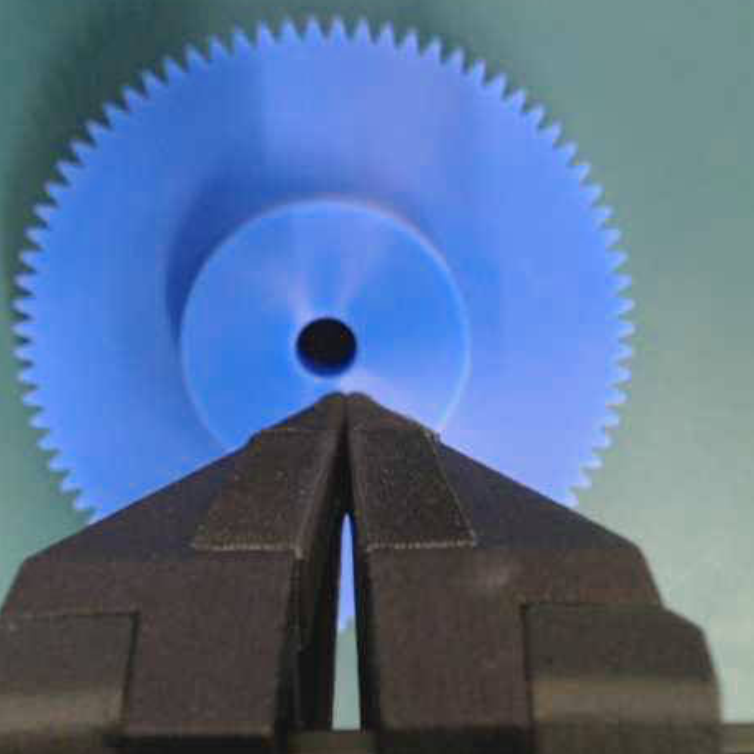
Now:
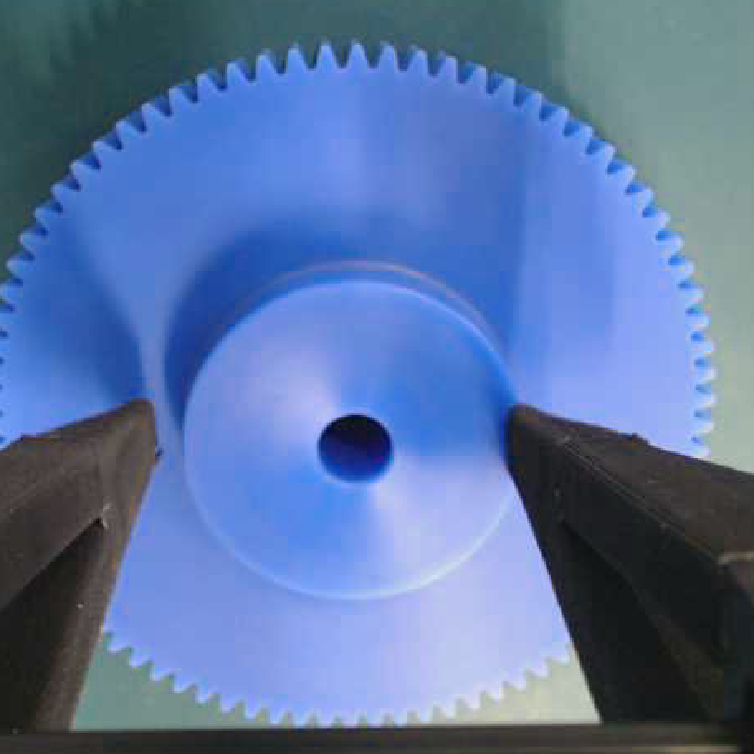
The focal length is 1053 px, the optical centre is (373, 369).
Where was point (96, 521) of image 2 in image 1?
on the gripper
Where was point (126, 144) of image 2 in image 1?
[131, 108]
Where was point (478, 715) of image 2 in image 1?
hidden
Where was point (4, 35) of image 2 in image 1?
[38, 30]
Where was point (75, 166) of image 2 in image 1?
[92, 118]
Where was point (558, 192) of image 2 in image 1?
[476, 129]
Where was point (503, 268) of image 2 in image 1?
[436, 192]
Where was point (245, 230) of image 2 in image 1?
[227, 166]
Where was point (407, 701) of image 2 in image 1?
hidden
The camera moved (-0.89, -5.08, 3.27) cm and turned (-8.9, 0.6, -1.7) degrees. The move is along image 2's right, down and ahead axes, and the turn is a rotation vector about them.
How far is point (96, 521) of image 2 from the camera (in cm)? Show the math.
Same point in image 1: it moves with the camera, so can't triangulate
Depth ≈ 14.2 cm
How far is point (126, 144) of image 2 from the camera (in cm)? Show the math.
Same point in image 1: (131, 108)
Lens distortion: small
Without the rotation = (131, 108) rotated by (8.9, -0.6, 1.7) degrees = (117, -83)
Parallax in y = -83 - 144 = -227 px
Pixels from centre = -83 - 369 = -452 px
Depth = (focal length · move down - pixels from centre · move ahead) / parallax = (1053 · (-5.08) - (-452) · 3.27) / (-227) = (-5349.24 - (-1478.04)) / (-227) = -3871.2 / (-227) = 17.1 cm
